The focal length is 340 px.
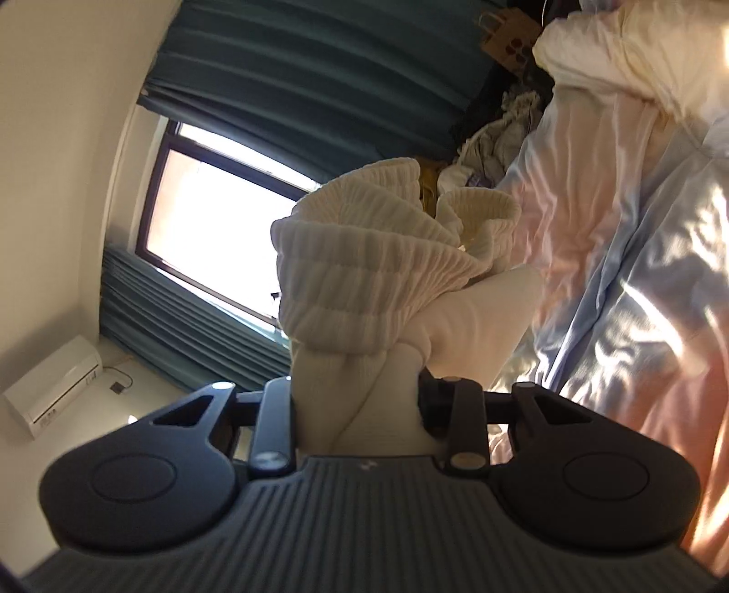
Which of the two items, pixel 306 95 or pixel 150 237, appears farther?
pixel 150 237

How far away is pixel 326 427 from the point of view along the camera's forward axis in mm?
82

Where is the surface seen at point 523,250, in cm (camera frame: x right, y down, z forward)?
(25.6, -5.7, 52.9)

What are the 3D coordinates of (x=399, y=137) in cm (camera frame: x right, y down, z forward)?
(14.3, -73.1, 158.7)

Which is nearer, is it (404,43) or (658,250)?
(658,250)

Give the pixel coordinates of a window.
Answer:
(219, 215)

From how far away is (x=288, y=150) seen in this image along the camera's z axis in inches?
61.99

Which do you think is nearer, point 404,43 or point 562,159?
point 562,159

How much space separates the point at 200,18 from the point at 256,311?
195.7cm

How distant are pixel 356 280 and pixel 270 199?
2.043 meters

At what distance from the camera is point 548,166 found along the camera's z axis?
50.0 cm

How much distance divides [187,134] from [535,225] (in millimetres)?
2135

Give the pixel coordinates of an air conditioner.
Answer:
(55,383)

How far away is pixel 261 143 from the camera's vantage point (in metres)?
1.568

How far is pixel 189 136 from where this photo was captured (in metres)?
1.814

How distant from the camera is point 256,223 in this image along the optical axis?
2.016 m

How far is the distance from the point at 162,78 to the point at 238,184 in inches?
34.76

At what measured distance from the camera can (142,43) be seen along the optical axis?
3.992 feet

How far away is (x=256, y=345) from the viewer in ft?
6.640
